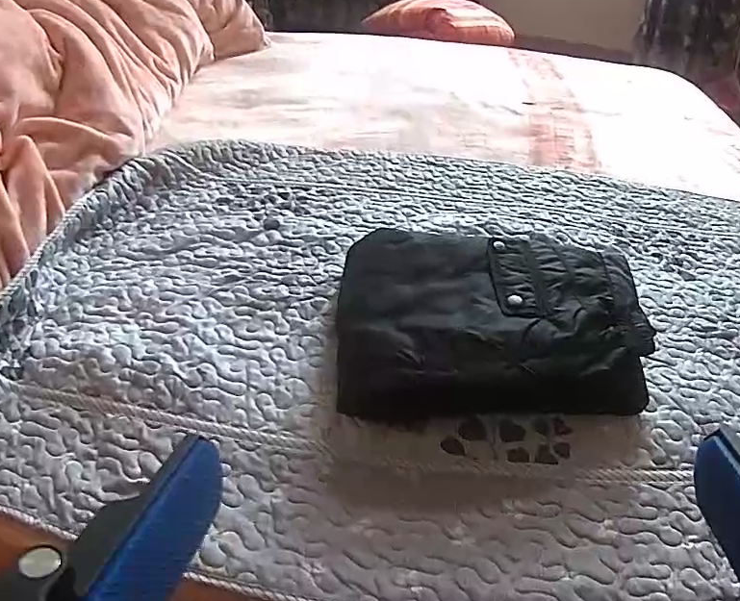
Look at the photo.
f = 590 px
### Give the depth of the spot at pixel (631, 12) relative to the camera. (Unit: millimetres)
3040

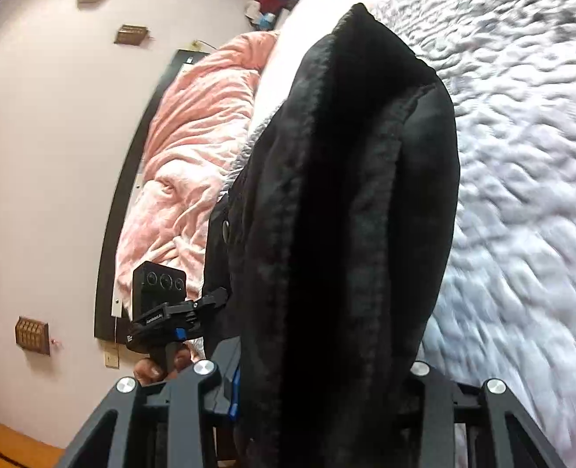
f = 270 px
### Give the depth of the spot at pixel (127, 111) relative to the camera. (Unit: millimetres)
1375

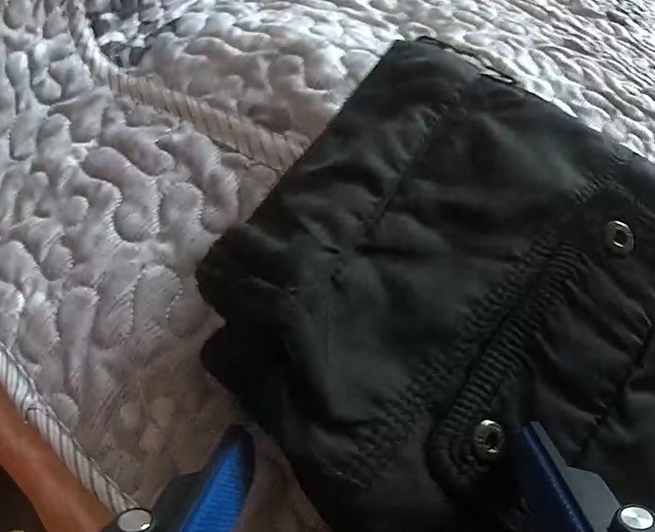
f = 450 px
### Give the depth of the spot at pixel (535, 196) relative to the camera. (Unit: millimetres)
137

